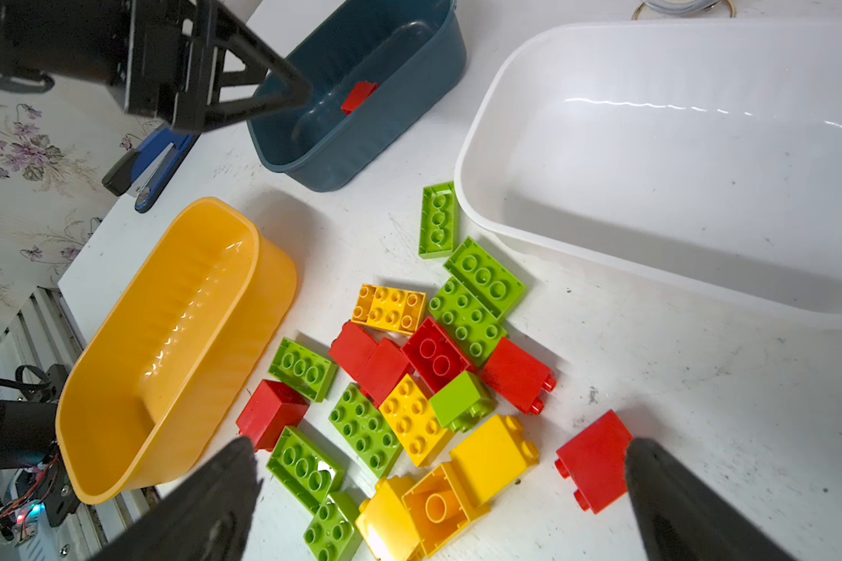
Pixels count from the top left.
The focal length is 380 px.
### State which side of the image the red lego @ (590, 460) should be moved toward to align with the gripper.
left

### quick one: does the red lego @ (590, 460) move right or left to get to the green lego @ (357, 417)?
left

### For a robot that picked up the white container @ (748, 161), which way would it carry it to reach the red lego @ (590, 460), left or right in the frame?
left

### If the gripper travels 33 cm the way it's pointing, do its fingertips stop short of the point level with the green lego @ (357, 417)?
Nope.

